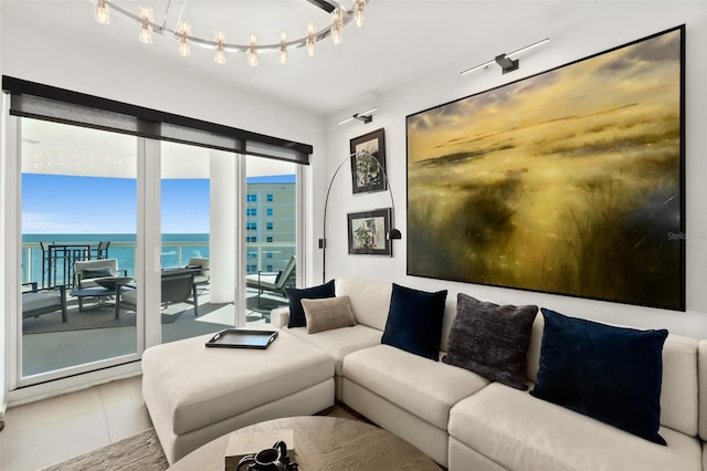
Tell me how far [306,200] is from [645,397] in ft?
11.4

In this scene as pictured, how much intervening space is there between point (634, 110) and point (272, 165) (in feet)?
10.9

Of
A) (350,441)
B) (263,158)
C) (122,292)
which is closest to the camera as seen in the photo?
(350,441)

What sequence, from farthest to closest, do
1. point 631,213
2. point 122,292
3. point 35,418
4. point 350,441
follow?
point 122,292 > point 35,418 > point 631,213 > point 350,441

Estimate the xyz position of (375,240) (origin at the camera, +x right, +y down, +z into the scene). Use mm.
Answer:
(232, 53, 3432)

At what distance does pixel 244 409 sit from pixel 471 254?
194 centimetres

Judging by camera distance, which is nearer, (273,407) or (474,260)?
(273,407)

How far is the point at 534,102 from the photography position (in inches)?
87.8

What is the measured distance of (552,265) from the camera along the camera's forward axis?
2160mm

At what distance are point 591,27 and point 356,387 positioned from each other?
2824 mm

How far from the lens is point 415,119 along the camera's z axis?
2979 mm

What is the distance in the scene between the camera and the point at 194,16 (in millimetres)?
2154

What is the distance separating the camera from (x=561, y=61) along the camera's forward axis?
2.14 m

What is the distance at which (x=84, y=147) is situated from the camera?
2.77m

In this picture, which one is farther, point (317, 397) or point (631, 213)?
point (317, 397)

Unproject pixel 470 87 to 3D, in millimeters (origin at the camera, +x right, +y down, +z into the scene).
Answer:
(959, -1214, 2625)

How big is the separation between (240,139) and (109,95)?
1.12m

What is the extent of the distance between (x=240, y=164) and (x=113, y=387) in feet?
7.71

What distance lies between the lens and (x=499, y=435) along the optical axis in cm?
147

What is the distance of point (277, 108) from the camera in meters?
3.66

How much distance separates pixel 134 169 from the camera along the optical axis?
2.91 meters

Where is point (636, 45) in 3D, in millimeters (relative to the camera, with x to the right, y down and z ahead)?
(1627, -1088, 1832)

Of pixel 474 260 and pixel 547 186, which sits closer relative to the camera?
pixel 547 186
